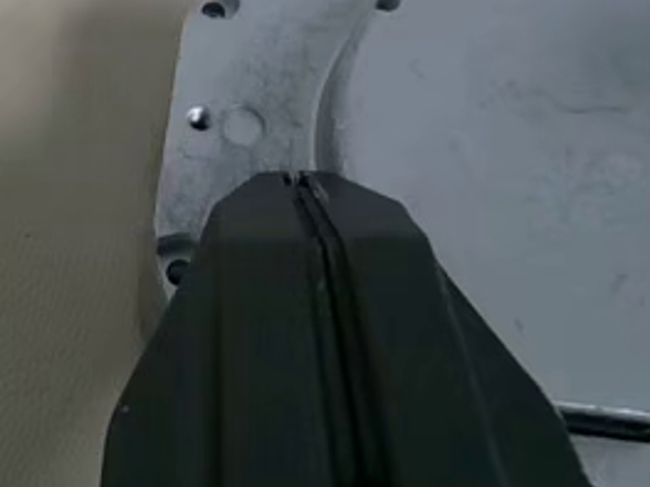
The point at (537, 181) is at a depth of 11.6 centimeters.
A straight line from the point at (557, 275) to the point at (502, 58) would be 2.8 centimeters long.
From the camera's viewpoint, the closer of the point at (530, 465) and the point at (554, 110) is the point at (530, 465).
